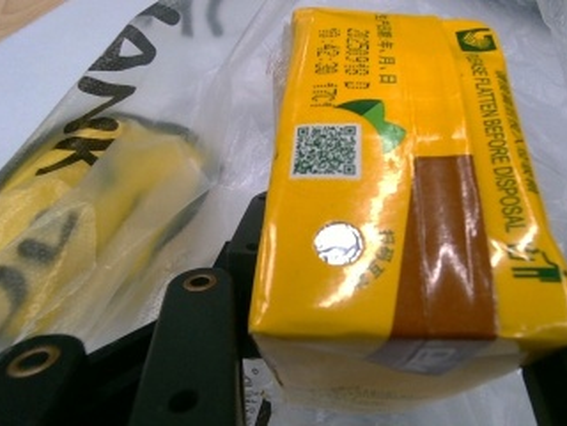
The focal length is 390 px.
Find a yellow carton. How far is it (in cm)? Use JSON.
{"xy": [415, 291], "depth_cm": 6.1}
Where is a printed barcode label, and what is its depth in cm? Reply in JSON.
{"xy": [326, 157], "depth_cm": 7.3}
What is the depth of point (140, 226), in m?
0.14
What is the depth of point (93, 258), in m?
0.12
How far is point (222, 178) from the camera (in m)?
0.17
